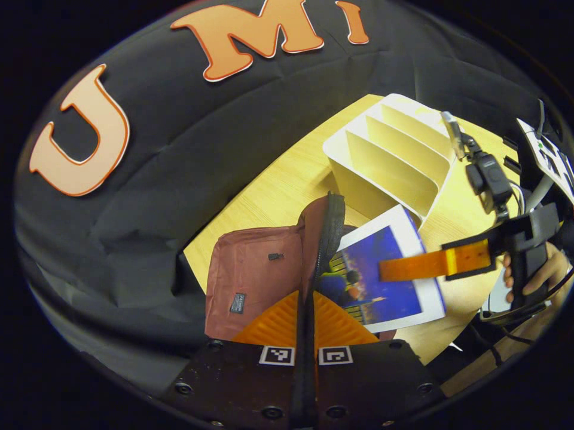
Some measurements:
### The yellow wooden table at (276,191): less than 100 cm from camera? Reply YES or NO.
YES

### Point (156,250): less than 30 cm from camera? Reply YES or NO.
NO

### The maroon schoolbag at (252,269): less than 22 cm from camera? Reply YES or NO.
NO

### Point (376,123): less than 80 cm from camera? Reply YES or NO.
YES

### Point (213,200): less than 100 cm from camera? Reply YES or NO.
YES

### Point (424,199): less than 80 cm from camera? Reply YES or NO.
YES

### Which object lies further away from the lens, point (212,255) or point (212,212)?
point (212,212)

